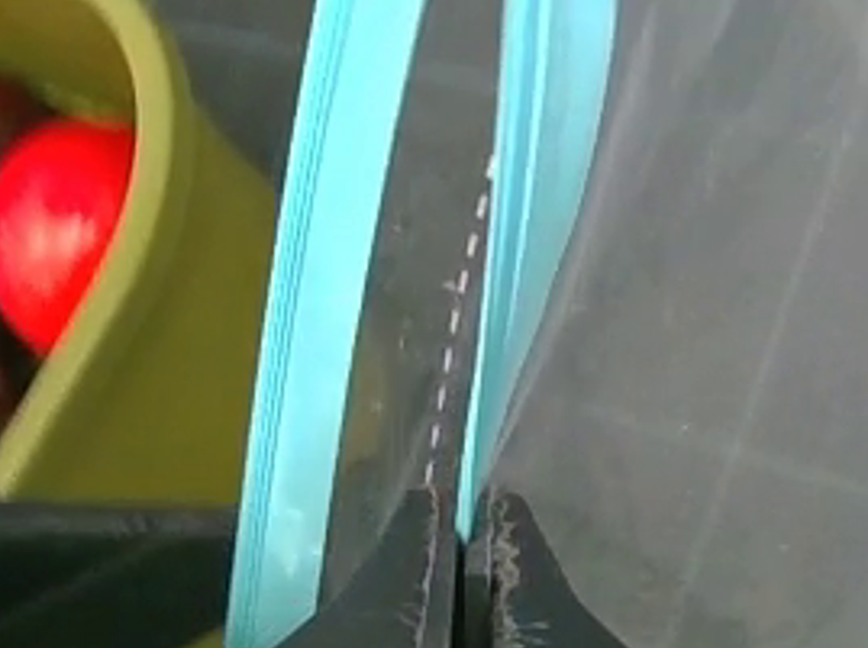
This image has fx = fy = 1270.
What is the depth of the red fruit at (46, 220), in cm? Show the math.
Actual span ≈ 6.9 cm
Edge pixels: (9, 324), (83, 121)
Apparent span = sqrt((83 - 9)^2 + (324 - 121)^2) = 216 px
Depth = focal length * actual span / apparent span = 1270 * 6.9 / 216 = 40.6 cm
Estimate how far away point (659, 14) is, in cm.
44.3
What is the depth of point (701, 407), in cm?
39.9
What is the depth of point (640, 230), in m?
0.423
